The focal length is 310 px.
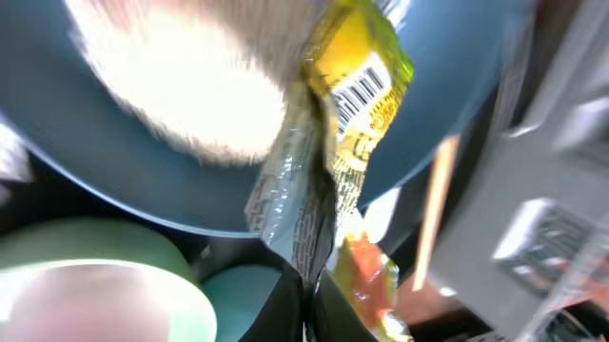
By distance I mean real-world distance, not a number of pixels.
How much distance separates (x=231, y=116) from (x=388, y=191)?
0.095 m

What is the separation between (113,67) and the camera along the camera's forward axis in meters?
0.129

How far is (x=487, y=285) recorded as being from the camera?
0.248m

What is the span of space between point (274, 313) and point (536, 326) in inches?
9.75

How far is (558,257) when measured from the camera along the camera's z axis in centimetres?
20.8

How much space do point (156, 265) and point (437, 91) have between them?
0.169 meters

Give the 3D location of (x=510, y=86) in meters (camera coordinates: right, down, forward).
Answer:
(0.151, -0.063, 0.227)

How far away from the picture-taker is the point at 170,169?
0.482 feet

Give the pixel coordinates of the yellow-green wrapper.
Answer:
(354, 95)

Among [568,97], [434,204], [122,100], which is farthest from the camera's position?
[434,204]

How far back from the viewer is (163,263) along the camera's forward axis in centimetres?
14.7

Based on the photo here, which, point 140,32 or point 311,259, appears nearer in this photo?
point 311,259

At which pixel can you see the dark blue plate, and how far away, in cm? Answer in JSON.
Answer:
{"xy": [457, 76], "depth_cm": 16.4}

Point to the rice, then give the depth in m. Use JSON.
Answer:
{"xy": [182, 86], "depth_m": 0.146}

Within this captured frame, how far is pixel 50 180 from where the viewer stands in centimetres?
14.5

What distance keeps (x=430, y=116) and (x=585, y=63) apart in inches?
4.35

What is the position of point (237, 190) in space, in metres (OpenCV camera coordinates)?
(-0.037, 0.010, 0.165)

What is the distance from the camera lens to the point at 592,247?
0.193 m

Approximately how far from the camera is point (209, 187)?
0.515ft

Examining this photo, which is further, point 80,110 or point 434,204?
point 434,204
